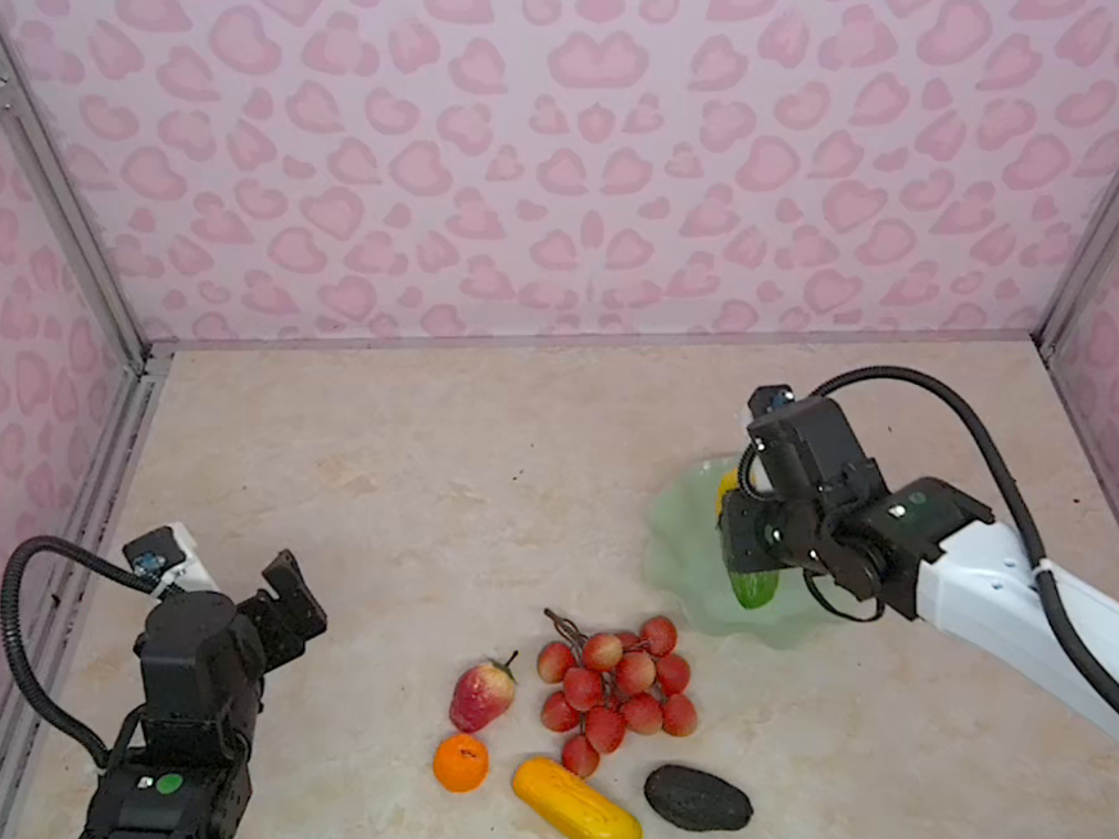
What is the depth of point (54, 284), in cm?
110.5
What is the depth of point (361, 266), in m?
1.178
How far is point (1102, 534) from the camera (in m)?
1.064
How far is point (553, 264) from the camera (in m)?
1.180
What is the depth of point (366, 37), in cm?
96.7
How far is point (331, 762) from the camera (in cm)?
88.9
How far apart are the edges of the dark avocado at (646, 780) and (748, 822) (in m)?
0.093
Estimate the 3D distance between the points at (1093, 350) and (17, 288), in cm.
126.4
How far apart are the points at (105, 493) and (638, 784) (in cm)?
69.8
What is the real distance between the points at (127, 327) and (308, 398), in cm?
25.5
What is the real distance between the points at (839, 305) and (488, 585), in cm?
58.8
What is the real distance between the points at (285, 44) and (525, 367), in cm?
46.1
